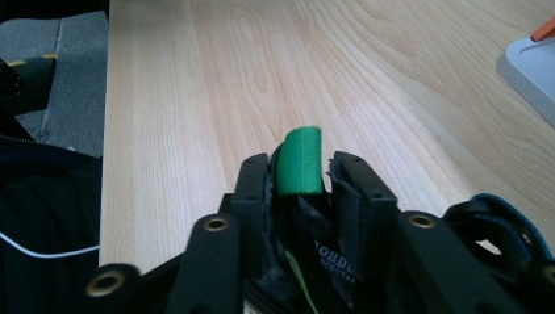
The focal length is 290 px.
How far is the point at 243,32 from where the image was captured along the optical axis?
0.27 metres

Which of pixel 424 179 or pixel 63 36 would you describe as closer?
pixel 424 179

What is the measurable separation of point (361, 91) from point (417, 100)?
0.137 ft

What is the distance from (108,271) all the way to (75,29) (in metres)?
1.58

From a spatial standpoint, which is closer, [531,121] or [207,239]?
[207,239]

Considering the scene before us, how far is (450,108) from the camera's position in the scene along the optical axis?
20.8cm

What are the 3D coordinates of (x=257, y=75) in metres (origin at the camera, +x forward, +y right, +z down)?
(0.237, -0.017, -0.068)

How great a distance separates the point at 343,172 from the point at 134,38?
26.7cm

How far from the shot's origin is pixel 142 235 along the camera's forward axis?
0.571 feet

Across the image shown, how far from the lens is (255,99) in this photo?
0.735 feet

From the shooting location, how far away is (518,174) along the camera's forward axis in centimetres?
17.9

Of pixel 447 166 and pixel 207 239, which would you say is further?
pixel 447 166

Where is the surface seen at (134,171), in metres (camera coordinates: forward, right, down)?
(0.198, -0.099, 0.010)

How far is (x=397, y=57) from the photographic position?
0.781 ft

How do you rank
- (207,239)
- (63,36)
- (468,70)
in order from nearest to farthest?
(207,239) < (468,70) < (63,36)

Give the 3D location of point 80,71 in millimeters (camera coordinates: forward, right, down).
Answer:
(1106, -768, -334)

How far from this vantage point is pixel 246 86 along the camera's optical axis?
0.23m

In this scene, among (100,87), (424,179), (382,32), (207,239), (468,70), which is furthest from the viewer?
(100,87)

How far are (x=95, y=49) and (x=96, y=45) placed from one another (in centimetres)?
2.5

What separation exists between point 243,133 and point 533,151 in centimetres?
19.4

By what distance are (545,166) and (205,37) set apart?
0.914ft

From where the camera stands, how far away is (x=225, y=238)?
6.3 centimetres

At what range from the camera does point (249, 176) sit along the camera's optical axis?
0.09 m
